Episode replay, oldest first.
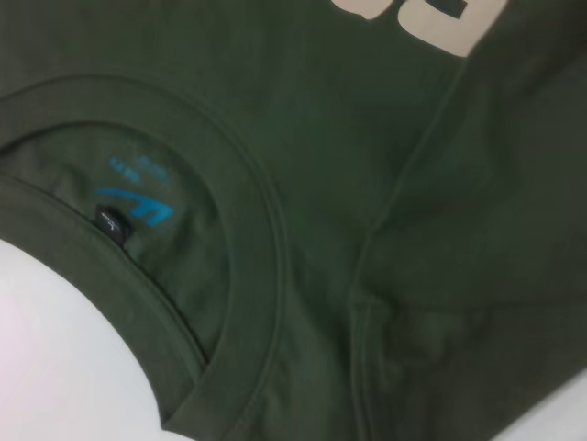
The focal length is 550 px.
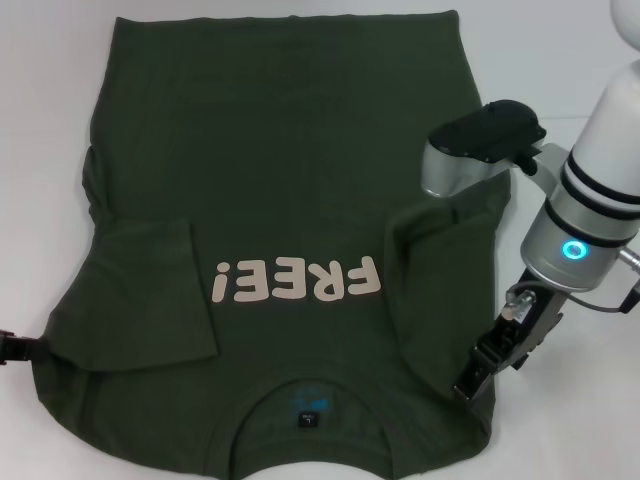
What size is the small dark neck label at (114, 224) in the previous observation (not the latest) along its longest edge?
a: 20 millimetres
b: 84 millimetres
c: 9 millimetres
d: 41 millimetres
a
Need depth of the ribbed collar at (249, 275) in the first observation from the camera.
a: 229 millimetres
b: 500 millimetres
a
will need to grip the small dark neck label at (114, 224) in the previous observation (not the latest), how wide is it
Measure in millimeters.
11 millimetres
